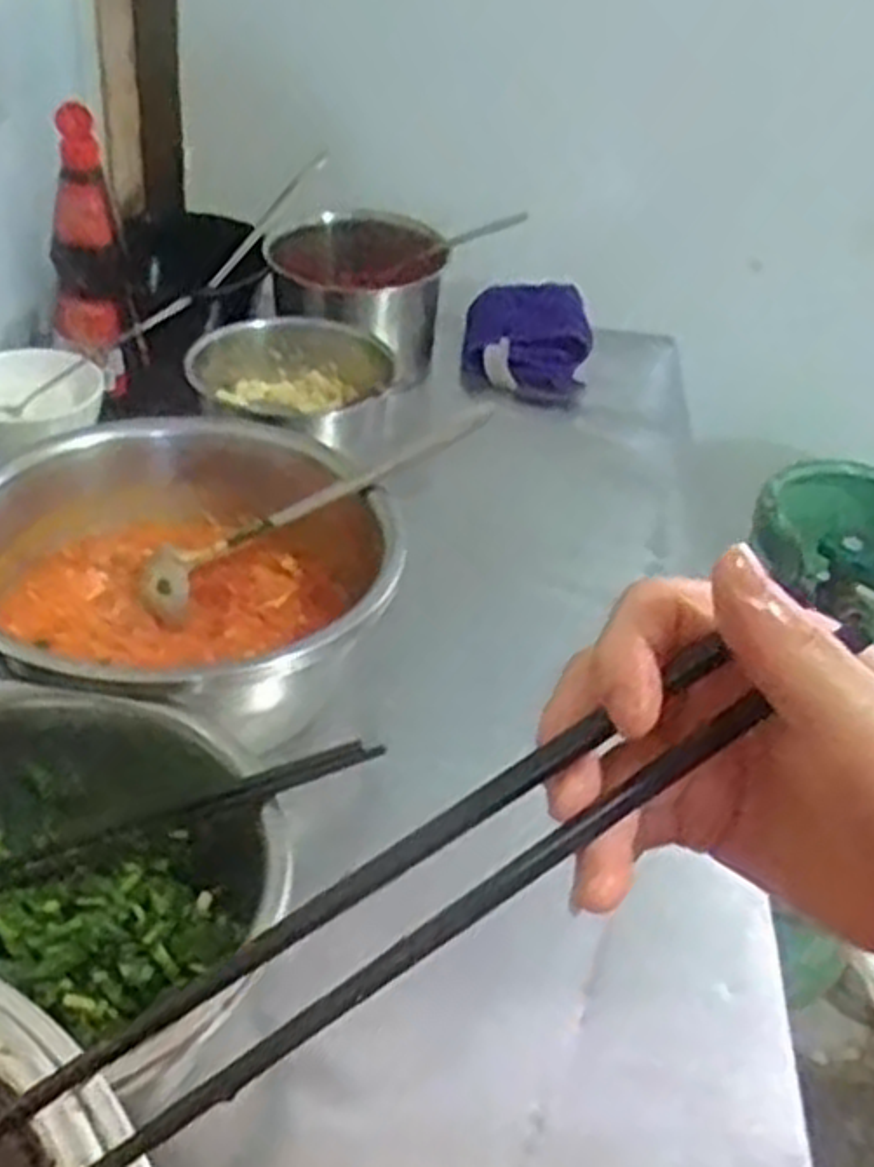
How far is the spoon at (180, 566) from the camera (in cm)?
73.2
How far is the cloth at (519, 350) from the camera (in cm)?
108.0
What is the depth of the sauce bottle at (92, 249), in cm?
94.5
